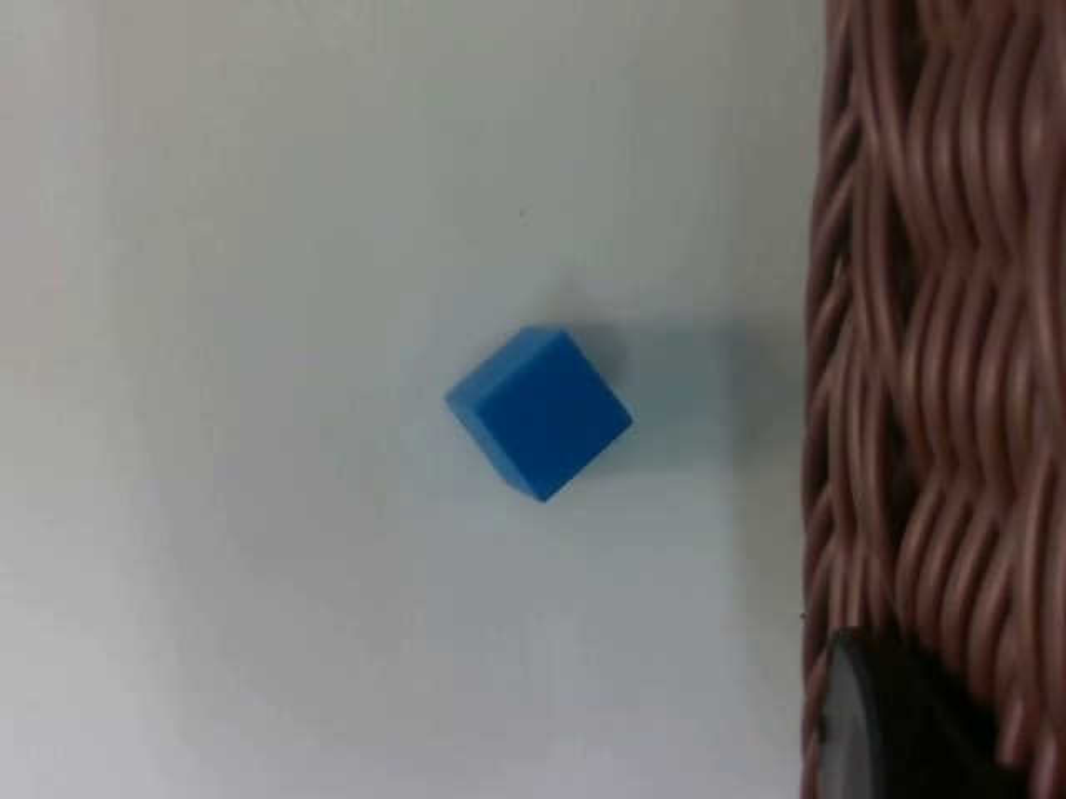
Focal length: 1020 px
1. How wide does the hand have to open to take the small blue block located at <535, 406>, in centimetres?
3.4 centimetres
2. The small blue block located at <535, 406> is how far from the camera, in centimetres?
24.4 centimetres
